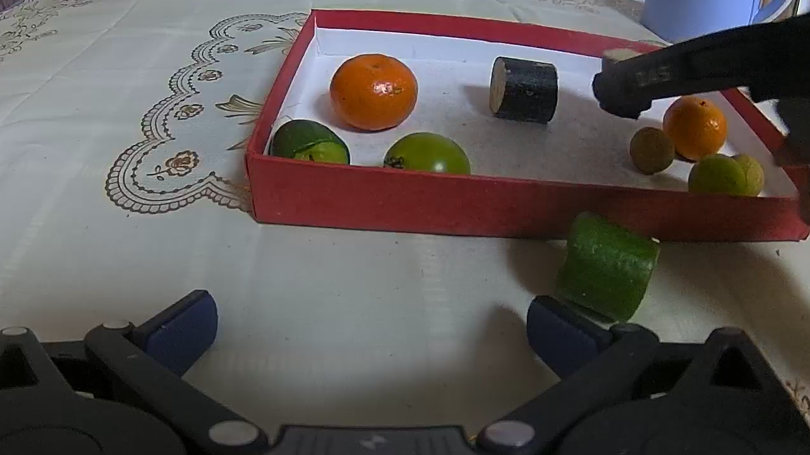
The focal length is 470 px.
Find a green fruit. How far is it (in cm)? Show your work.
Pixel: (422, 150)
Endpoints: (389, 148), (466, 155)
Size in pixels = sqrt((466 - 389)^2 + (155 - 148)^2) = 77 px
True size ≈ 3.1 cm
Distance from the camera = focal length * true size / size in pixels = 470 * 3.1 / 77 = 18.9 cm
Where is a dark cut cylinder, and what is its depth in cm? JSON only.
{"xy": [524, 87], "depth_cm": 24.9}
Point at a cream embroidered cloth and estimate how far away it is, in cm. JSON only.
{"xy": [64, 175], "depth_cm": 20.9}
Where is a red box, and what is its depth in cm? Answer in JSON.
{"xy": [299, 192], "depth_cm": 17.7}
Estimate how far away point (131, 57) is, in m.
0.332
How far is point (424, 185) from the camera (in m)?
0.170
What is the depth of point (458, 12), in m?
0.442
